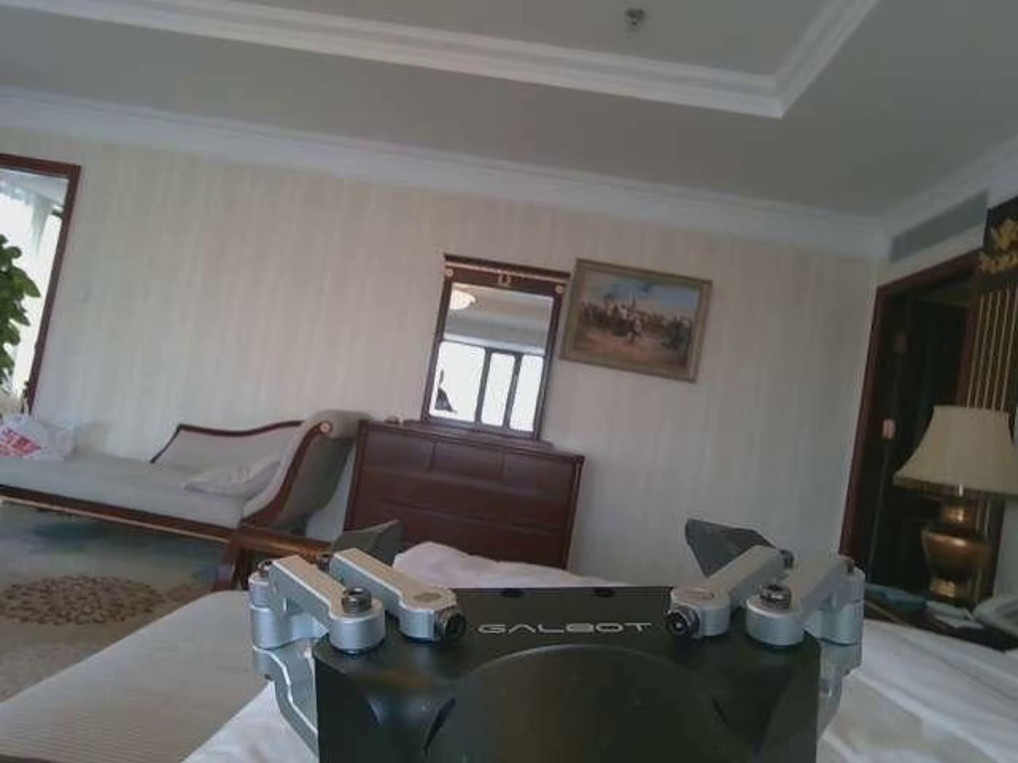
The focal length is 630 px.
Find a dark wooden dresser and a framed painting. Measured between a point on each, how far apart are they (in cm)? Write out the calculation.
Dark wooden dresser: at (479, 493), depth ≈ 319.7 cm
Framed painting: at (633, 318), depth ≈ 369.8 cm
Difference in the image plane ≈ 129.5 cm
Depth difference = 369.8 - 319.7 = 50.1 cm
Distance = √(difference in the image plane² + depth difference²) = √(129.5² + 50.1²) = 138.9 cm
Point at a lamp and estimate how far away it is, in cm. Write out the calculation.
Position in the image: (963, 461)
Edge pixels: (926, 556), (986, 411)
Apparent span = √((986 - 926)² + (556 - 411)²) = 157 px
Actual span ≈ 58.2 cm
Depth = focal length × actual span / apparent span = 630 × 58.2 / 157 = 233.5 cm
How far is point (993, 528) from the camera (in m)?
2.437
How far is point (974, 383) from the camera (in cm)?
267.1
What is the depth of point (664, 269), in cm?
371.3
